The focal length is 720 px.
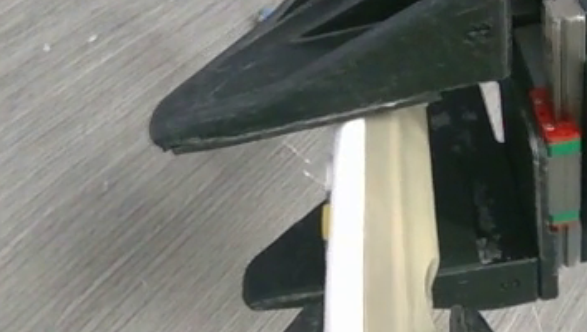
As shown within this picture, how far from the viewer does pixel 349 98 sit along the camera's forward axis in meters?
0.150

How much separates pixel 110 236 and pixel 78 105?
0.065 meters

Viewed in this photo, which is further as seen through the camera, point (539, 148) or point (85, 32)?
point (85, 32)

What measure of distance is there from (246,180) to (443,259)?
7.62 inches

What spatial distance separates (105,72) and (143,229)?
8.1 centimetres

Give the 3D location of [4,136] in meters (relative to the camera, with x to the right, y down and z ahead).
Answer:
(-0.123, -0.011, 0.333)

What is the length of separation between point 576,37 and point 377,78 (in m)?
0.042

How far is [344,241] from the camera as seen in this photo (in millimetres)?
130

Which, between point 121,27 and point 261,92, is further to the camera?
point 121,27

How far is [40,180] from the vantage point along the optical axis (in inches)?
13.01

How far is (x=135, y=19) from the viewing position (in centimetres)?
38.3

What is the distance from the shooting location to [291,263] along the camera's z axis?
0.196 meters

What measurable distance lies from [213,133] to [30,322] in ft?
0.610

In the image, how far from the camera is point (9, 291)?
306 millimetres

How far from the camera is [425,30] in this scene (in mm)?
140

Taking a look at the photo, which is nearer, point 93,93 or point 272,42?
point 272,42

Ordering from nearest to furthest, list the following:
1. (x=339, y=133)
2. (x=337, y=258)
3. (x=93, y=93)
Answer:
(x=337, y=258)
(x=339, y=133)
(x=93, y=93)

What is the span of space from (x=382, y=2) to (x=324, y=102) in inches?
1.09

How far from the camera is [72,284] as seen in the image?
1.034 ft

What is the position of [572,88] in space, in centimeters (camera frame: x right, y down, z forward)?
(6.1, -1.7, 15.2)

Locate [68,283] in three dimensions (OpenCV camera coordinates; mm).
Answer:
(-93, 50, 315)

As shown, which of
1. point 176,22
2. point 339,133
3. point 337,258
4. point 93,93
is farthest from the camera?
point 176,22

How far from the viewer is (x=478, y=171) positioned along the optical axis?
8.02 inches
